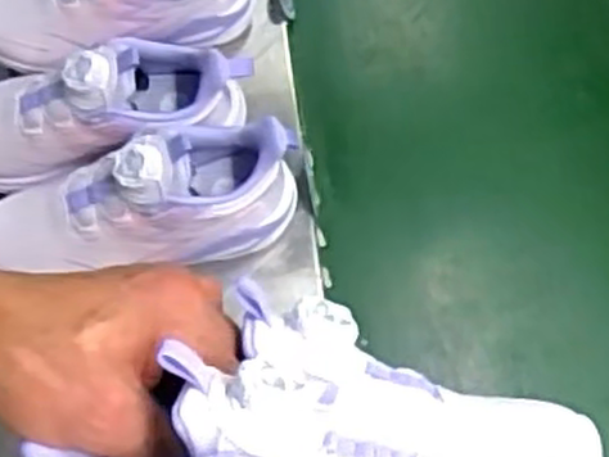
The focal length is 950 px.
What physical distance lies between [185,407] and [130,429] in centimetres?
3.1

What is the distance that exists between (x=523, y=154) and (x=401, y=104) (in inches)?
4.31

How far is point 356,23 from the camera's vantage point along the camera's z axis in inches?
31.55

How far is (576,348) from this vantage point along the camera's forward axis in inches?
27.78

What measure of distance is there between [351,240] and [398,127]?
0.359 feet

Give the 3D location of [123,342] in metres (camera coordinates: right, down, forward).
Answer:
(-0.065, 0.040, 0.355)

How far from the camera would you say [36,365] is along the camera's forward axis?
1.141 ft

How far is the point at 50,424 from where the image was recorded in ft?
1.15

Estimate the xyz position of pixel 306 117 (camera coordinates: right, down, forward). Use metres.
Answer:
(0.002, -0.097, 0.818)

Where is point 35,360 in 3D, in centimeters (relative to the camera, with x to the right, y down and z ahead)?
(-9.5, 4.6, 34.8)

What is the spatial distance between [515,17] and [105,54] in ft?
1.25

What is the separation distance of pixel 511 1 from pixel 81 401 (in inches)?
24.11

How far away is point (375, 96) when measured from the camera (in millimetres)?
804

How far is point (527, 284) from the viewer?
2.410 feet

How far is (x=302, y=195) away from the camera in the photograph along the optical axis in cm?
71.7

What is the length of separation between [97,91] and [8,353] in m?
0.32

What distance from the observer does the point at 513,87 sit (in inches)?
31.45

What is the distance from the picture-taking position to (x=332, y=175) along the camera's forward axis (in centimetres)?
78.8
